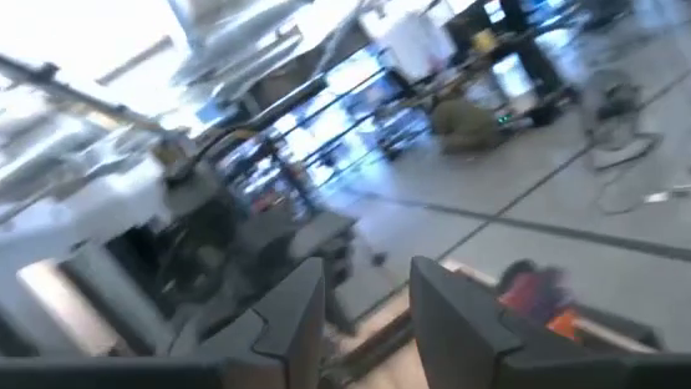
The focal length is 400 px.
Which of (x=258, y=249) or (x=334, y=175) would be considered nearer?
(x=258, y=249)

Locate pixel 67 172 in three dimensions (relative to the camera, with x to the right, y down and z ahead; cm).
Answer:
(-336.6, -26.4, 475.5)

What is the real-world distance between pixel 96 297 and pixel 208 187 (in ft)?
17.940

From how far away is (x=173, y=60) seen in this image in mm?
4310

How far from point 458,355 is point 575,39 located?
16.713ft

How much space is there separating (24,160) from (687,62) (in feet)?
20.673

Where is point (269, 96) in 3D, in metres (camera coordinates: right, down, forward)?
(-0.973, -1.244, 5.161)

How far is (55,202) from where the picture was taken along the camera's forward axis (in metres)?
4.914

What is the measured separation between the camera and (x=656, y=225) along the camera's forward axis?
6.568 ft

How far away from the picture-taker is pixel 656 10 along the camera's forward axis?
3848 millimetres

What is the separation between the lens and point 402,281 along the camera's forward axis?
10.009 ft

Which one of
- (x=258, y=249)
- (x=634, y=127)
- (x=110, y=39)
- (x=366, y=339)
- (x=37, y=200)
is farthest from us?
(x=37, y=200)

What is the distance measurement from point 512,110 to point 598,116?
170.3 cm

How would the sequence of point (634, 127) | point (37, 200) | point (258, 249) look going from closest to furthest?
point (258, 249) < point (634, 127) < point (37, 200)

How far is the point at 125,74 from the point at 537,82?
425.4 cm

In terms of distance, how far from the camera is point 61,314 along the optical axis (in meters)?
4.683

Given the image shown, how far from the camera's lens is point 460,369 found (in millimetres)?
76

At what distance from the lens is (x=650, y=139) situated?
2753 millimetres

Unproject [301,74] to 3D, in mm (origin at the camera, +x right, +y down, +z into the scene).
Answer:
(-548, -1496, 5064)

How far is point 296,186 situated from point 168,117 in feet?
11.397

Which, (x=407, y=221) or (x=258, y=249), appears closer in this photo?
(x=258, y=249)

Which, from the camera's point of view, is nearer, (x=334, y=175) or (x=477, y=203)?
(x=477, y=203)

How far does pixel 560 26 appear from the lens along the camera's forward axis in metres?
4.249
